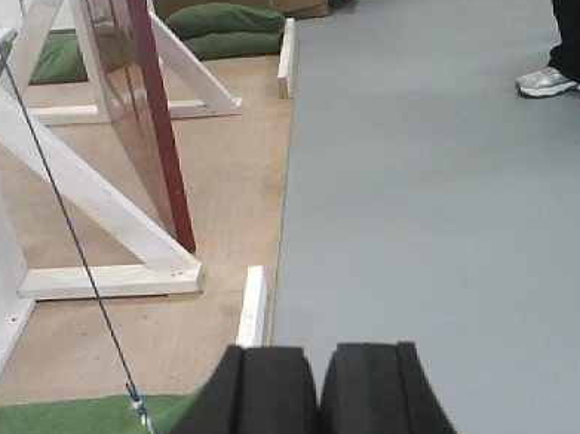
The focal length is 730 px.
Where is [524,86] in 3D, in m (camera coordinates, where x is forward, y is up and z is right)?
(2.393, 0.431, 0.772)

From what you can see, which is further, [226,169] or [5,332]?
[226,169]

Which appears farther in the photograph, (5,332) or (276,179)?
(276,179)

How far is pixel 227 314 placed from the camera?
5.132 ft

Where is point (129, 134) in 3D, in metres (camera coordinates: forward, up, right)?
(2.035, 0.229, -0.439)

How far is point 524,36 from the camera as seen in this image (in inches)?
112.52

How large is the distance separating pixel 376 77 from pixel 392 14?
2.438 ft

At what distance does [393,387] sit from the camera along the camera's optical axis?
0.12 m

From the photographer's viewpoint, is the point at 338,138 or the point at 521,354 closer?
the point at 521,354

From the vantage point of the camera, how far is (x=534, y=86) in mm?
2371

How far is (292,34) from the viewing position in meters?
2.90

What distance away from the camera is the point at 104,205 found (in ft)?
5.13

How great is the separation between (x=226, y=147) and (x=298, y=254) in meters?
0.62

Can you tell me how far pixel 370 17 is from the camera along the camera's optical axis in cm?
327.0

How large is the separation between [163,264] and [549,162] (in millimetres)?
1091

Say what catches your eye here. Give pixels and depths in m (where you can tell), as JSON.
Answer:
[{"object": "thin cable", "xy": [37, 137]}, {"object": "low plywood platform", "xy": [211, 137], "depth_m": 2.322}, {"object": "brown door", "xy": [149, 80], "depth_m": 1.534}, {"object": "grey floor", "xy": [531, 273], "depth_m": 1.599}]

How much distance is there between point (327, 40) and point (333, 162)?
1.08m

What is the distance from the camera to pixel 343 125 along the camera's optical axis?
2.34m
